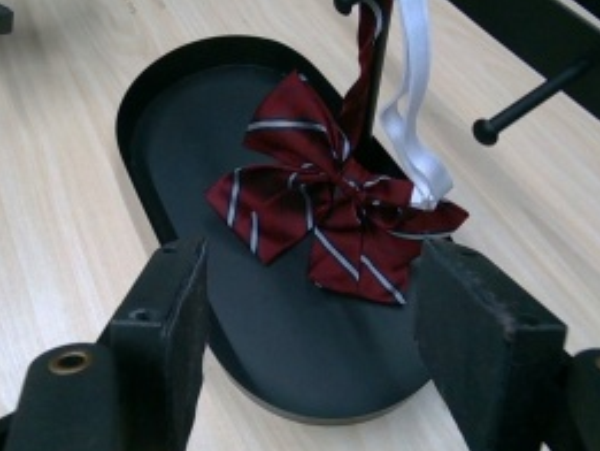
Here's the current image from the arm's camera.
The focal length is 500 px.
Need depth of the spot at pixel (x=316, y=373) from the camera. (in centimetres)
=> 28.7 centimetres
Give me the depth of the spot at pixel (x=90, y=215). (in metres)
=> 0.343 metres
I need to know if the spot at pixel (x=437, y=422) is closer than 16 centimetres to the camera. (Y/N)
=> N
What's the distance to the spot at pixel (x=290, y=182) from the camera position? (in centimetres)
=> 31.0 centimetres
